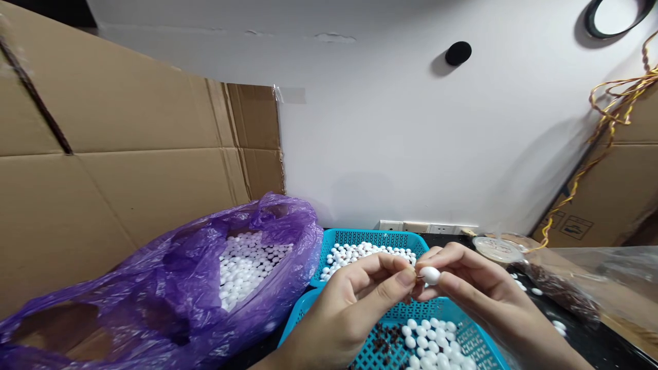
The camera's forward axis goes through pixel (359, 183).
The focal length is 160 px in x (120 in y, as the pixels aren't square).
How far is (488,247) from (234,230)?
666 millimetres

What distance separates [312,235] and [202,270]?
0.622ft

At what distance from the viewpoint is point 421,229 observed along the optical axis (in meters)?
0.589

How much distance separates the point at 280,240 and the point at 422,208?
443mm

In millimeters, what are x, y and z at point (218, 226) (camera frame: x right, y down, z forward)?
(-316, 129, 370)

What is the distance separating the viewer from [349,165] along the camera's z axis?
1.697ft

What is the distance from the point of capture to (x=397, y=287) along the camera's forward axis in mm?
118

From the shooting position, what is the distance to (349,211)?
57.2cm

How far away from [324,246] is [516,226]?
657 millimetres

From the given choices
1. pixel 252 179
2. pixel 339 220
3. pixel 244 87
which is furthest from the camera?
pixel 339 220

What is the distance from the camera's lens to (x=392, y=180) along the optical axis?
538 millimetres

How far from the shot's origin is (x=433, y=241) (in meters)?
0.553

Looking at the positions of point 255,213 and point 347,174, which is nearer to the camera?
point 255,213

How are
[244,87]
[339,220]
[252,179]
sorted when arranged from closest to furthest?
[244,87] → [252,179] → [339,220]

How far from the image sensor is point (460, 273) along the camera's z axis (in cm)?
15.7

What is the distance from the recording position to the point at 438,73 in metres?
0.405

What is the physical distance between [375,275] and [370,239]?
13.88 inches

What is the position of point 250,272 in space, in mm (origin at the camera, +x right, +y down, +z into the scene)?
(-240, 258, 362)

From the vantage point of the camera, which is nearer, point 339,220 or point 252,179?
point 252,179

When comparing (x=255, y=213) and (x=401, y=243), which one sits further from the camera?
(x=401, y=243)

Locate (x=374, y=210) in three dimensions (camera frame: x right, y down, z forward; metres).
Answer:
(0.053, 0.123, 0.569)

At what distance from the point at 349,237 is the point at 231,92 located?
0.587 metres

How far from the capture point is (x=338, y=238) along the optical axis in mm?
491
